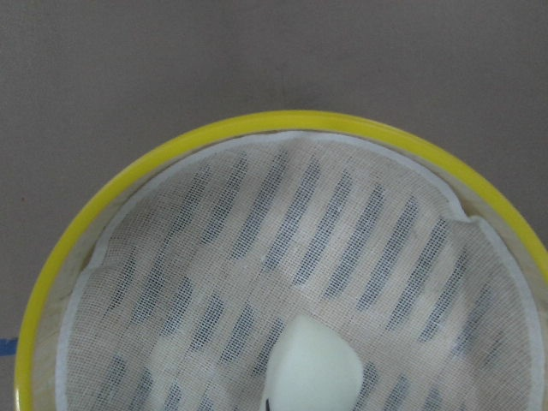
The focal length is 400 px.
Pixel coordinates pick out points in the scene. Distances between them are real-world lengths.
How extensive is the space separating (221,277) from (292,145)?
0.069 meters

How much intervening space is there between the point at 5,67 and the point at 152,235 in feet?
0.412

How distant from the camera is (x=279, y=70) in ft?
0.657

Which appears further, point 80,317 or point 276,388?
point 80,317

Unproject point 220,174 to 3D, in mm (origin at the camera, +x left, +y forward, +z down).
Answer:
(24, 176, -15)

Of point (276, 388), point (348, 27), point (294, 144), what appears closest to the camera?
point (276, 388)

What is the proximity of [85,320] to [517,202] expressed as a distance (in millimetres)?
212

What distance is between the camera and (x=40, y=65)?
208mm

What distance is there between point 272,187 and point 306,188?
1.5 centimetres

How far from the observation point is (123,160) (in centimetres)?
20.9

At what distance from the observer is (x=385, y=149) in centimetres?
15.7

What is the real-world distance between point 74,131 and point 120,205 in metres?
0.077

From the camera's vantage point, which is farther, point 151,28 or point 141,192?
point 151,28

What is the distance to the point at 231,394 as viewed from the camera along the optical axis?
0.189 metres

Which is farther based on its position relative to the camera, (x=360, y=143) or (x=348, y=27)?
(x=348, y=27)

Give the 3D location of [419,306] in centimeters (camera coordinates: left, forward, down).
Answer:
(-6.6, 18.1, 4.5)

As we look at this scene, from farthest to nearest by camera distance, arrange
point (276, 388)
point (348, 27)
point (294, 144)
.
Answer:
point (348, 27)
point (294, 144)
point (276, 388)

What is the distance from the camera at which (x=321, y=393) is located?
143 millimetres

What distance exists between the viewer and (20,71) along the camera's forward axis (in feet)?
0.686

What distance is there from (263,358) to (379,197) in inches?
3.62

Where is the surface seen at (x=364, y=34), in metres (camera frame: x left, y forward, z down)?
(-0.044, 0.196, -0.085)

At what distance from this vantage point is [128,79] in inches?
8.11

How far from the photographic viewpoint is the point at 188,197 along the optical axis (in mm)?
179
